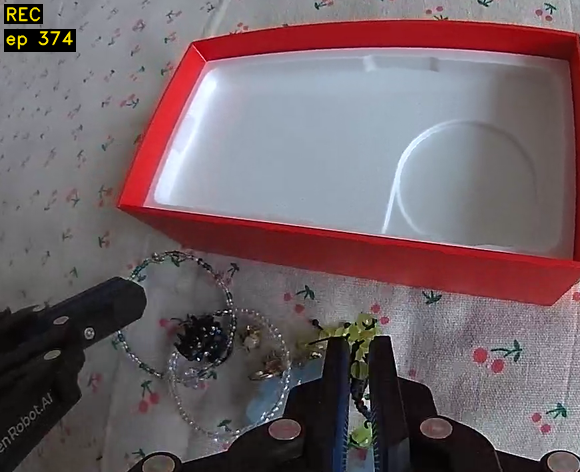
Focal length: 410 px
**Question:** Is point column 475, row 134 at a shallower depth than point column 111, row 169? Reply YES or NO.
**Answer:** YES.

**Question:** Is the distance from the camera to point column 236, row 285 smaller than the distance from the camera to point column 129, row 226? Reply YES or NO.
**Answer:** YES.

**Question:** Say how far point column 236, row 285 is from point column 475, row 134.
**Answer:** ~127 mm.

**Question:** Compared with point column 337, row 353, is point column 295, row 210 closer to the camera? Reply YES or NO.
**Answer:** NO.

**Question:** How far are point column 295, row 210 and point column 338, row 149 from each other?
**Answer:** ~30 mm.

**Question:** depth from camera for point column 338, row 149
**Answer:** ~157 mm.

